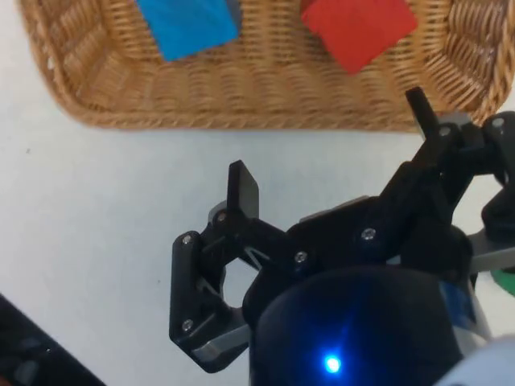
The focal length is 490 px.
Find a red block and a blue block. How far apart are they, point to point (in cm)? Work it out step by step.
Red block: pixel (359, 28), depth: about 28.1 cm
Blue block: pixel (187, 25), depth: about 29.0 cm
Gap across the image: about 9.9 cm
Depth gap = 29.0 - 28.1 = 0.9 cm
Straight-line distance = sqrt(gap across the image^2 + depth gap^2) = sqrt(9.9^2 + 0.9^2) = 9.9 cm
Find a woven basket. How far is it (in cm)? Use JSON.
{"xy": [265, 88], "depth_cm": 34.2}
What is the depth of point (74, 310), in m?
0.561
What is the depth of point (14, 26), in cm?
36.7
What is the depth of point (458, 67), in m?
0.332
